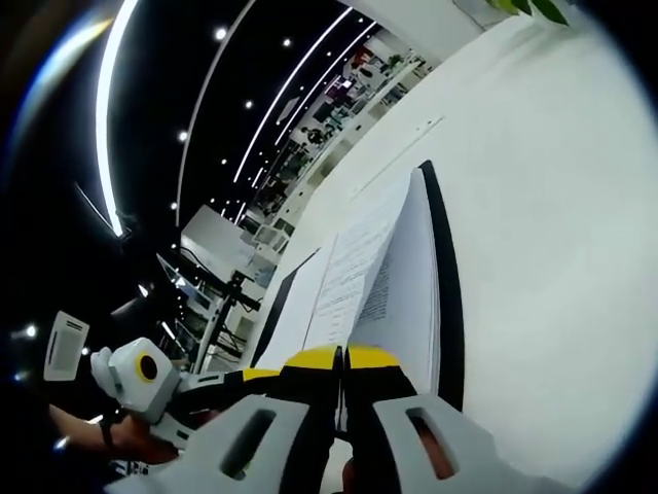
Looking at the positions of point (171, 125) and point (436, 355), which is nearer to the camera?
point (436, 355)

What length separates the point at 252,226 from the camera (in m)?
5.125

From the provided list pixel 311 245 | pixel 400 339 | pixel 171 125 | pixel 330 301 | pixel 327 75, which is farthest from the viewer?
pixel 327 75

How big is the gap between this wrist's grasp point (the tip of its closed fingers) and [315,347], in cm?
12.1

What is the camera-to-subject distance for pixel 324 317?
256 millimetres

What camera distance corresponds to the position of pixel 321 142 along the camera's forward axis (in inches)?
195.35

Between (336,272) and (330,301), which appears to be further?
(336,272)

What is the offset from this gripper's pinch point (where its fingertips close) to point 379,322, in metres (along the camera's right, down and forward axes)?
(0.031, -0.004, 0.044)

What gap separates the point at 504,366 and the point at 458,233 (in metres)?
0.114

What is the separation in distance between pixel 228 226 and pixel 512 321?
200.20 inches

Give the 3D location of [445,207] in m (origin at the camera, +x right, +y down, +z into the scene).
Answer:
(0.105, -0.043, 0.190)

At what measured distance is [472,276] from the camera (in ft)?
0.422

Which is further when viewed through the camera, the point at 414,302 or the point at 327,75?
the point at 327,75

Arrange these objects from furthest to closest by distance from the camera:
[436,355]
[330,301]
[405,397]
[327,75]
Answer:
[327,75], [330,301], [436,355], [405,397]

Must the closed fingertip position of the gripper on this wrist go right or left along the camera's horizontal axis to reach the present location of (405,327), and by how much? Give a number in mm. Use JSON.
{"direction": "right", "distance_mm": 45}

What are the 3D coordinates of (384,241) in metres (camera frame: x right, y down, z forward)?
(0.053, -0.012, 0.243)

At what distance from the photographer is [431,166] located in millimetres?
252

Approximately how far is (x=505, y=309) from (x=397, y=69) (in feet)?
17.542

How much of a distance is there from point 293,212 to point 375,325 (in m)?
2.878

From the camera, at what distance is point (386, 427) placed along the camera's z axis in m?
0.046

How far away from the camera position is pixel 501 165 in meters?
0.145

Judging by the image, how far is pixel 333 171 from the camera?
100.5cm

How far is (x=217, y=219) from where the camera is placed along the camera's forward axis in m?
4.432

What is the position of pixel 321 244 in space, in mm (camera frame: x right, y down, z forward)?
(-36, -17, 478)

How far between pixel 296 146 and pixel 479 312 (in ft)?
19.423

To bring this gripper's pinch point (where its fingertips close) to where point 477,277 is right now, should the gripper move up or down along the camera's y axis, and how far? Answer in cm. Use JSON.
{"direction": "up", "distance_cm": 4.5}

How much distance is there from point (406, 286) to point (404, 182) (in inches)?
7.08
